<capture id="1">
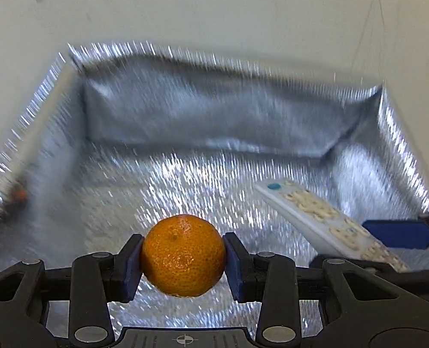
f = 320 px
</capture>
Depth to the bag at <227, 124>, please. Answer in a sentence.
The distance between the lens and the bag at <227, 124> is 26.0 cm.
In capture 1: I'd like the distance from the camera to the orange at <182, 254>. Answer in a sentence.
From where the picture was taken, the orange at <182, 254> is about 11.4 cm away.
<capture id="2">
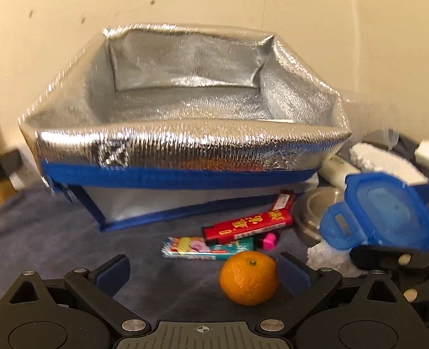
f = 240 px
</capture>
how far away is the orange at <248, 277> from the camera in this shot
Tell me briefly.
The orange at <248, 277> is at a depth of 13.9 cm.
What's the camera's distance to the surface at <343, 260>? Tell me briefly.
The surface at <343, 260> is at a depth of 12.9 cm.
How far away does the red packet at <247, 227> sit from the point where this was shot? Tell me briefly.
The depth of the red packet at <247, 227> is 19.5 cm.
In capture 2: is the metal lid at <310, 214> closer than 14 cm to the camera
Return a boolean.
False
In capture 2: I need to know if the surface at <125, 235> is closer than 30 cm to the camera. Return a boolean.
True
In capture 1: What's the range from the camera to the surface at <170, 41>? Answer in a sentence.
The surface at <170, 41> has a depth from the camera of 26.1 cm.
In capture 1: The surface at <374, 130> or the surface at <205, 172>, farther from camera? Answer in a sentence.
Between the surface at <374, 130> and the surface at <205, 172>, the more distant from the lens is the surface at <205, 172>.
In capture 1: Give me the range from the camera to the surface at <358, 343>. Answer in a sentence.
Along the camera's viewing axis, the surface at <358, 343> is 5.7 cm out.
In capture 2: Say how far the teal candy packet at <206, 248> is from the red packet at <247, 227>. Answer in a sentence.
The teal candy packet at <206, 248> and the red packet at <247, 227> are 3.9 cm apart.
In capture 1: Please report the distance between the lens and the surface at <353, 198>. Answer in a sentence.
The surface at <353, 198> lies at roughly 29.2 cm from the camera.
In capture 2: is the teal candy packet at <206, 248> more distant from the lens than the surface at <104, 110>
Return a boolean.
False
